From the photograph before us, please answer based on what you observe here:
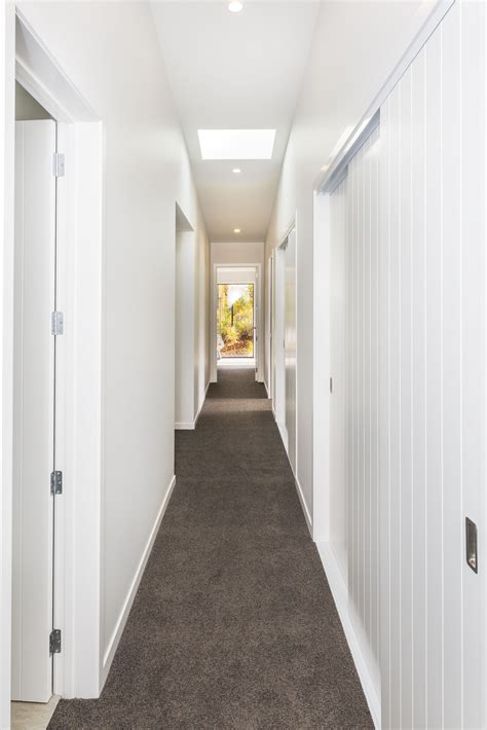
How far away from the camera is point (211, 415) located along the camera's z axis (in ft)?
19.6

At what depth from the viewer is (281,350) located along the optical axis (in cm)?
567

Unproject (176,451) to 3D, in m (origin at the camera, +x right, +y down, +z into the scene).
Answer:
(-0.66, 0.85, 4.33)

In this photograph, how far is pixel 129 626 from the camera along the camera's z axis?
1.90 m

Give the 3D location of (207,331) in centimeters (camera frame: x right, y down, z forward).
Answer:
(-64, -58, 772)

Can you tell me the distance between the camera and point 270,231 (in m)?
6.50

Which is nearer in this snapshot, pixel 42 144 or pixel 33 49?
pixel 33 49

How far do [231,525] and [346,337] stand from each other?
149 cm

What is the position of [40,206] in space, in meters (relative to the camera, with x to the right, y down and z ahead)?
(-0.67, -0.52, 1.46)

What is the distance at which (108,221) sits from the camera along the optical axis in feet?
5.36

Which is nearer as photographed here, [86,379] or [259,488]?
[86,379]

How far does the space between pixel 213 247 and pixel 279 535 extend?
679 centimetres

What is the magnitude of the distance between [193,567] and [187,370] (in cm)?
306

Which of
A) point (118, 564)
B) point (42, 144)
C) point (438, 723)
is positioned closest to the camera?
point (438, 723)

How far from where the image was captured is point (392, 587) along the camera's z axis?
1330 millimetres

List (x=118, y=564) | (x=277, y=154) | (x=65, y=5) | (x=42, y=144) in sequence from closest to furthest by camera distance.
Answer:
(x=65, y=5), (x=42, y=144), (x=118, y=564), (x=277, y=154)

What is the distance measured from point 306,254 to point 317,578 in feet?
6.23

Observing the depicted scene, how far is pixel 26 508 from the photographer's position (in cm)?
148

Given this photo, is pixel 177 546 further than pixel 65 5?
Yes

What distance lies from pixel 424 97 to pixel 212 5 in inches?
71.6

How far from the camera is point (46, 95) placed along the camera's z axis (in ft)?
4.33

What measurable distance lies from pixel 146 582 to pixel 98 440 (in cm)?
106

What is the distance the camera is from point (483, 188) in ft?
2.63
